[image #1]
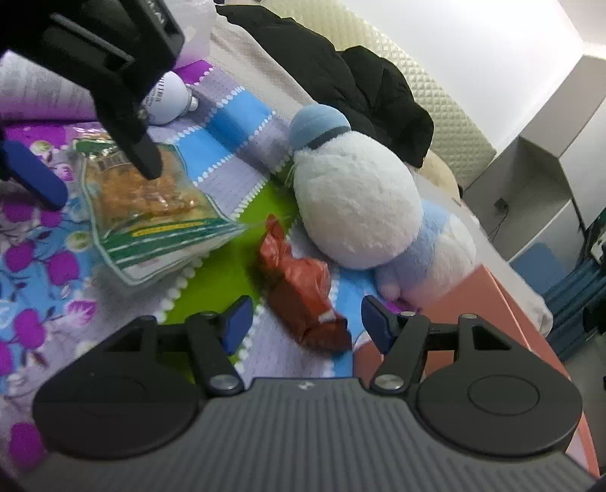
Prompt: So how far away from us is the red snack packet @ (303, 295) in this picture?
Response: 17.3 centimeters.

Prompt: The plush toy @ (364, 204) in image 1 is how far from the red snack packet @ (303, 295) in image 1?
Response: 10.2 centimeters.

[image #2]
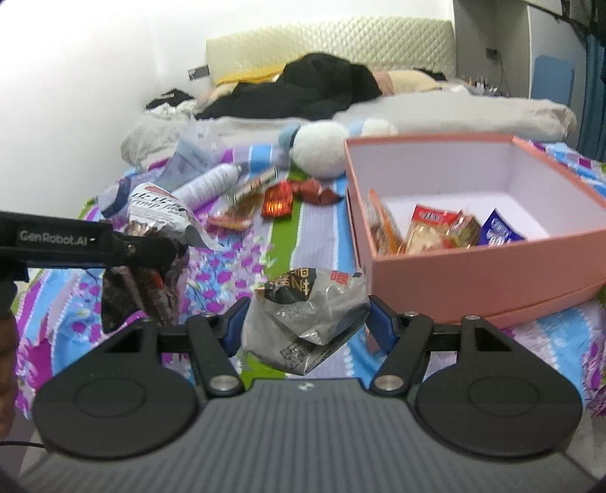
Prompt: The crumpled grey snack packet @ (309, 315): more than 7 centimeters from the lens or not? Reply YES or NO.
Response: YES.

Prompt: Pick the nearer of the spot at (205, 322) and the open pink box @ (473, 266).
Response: The spot at (205, 322).

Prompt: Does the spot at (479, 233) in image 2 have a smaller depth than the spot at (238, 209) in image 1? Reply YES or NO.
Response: NO.

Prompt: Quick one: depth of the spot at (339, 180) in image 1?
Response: 23.8 centimeters.

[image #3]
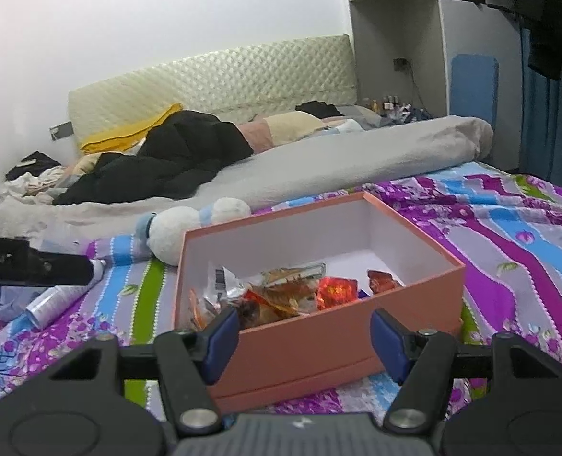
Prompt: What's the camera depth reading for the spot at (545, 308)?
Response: 40.2 centimeters.

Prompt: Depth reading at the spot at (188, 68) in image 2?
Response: 175.2 centimeters.

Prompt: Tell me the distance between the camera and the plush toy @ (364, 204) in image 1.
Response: 23.5 centimeters.

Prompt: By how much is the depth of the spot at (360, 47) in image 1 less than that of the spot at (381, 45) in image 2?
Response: 93.1 centimeters.

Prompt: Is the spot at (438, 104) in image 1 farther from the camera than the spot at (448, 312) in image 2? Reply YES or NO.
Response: YES.

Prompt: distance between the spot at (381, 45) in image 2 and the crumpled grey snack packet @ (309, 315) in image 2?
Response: 201.9 centimeters.

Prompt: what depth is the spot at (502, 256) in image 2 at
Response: 18.1 centimeters.

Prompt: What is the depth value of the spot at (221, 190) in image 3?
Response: 95.4 centimeters.

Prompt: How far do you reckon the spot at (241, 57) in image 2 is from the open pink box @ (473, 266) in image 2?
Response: 202.1 centimeters.

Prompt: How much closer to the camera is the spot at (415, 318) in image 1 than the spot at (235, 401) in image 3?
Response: 27.2 centimeters.

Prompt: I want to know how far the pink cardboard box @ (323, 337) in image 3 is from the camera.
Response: 35.3 centimeters.

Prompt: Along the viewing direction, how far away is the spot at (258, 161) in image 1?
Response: 29.6 centimeters.

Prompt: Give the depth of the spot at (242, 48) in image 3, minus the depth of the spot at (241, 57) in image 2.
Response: 27.4 centimeters.

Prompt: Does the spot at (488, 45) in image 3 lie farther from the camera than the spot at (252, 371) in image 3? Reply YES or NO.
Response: YES.

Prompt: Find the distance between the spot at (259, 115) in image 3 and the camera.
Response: 206.0 centimeters.

